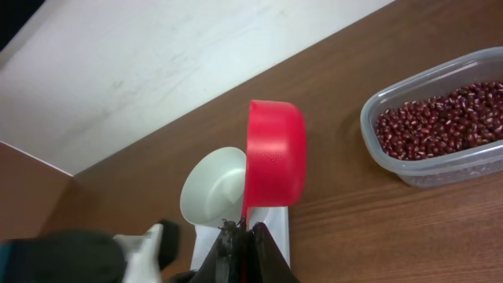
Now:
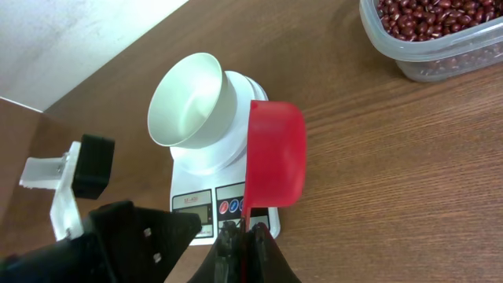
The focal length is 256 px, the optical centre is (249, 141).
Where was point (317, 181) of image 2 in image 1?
[328, 269]
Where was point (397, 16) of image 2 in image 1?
[390, 135]
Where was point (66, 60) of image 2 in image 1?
[107, 134]
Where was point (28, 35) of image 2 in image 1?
[83, 114]
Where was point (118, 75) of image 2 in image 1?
[150, 151]
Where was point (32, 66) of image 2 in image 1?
[78, 137]
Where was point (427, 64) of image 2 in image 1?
[417, 176]
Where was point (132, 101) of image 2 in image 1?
[160, 176]
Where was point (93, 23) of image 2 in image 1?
[138, 107]
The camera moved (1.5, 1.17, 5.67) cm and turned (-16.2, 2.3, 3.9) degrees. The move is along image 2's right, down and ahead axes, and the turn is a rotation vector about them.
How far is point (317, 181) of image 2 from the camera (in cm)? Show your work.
Match in image 1: (328, 269)
Lens distortion: small
Corrected for the turn = (328, 269) rotated by (16.2, -2.3, -3.9) degrees = (316, 182)
Shift in x = 316 - 317 = -1 px, too small to triangulate
Estimated depth: about 26.2 cm
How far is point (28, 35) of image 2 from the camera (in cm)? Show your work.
Match in image 1: (83, 114)
Lens distortion: small
Corrected for the turn = (83, 114) rotated by (16.2, -2.3, -3.9) degrees = (52, 48)
Shift in x = 52 - 28 = 24 px
Pixels from centre = 52 - 249 = -197 px
Depth = (focal length * move right - pixels from centre * move ahead) / shift = (256 * 1.5 - (-197) * 5.67) / 24 = (384 - (-1116.99)) / 24 = 1500.99 / 24 = 62.5 cm
